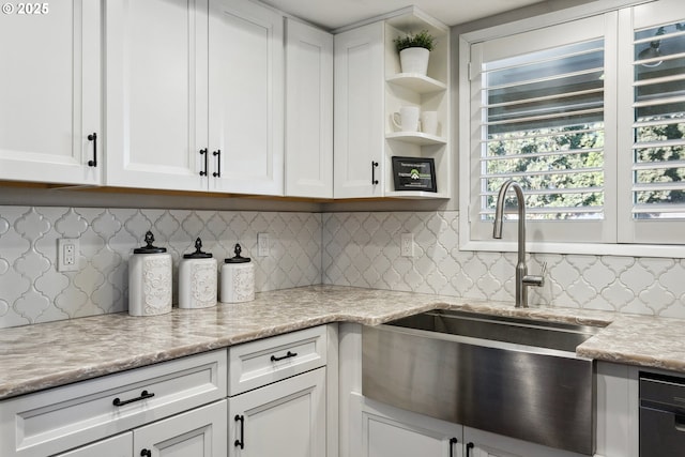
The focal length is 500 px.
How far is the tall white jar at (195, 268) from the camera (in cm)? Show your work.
Edges: (199, 237), (198, 308)
Physical span ≈ 30.2 cm
Apparent span = √((199 - 198)² + (308 - 237)²) = 71 px
Depth = focal length · physical span / apparent span = 500 · 30.2 / 71 = 212.7 cm
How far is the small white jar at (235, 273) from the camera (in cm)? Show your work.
Edges: (237, 243), (237, 303)
Physical span ≈ 27.1 cm
Apparent span = 303 - 243 = 60 px
Depth = focal length · physical span / apparent span = 500 · 27.1 / 60 = 225.8 cm
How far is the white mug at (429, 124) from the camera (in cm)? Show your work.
Edges: (429, 111), (429, 134)
Physical span ≈ 11.5 cm
Apparent span = 134 - 111 = 23 px
Depth = focal length · physical span / apparent span = 500 · 11.5 / 23 = 250.0 cm
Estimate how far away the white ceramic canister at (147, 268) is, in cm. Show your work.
Edges: (150, 230), (150, 316)
Physical span ≈ 33.1 cm
Apparent span = 316 - 230 = 86 px
Depth = focal length · physical span / apparent span = 500 · 33.1 / 86 = 192.4 cm
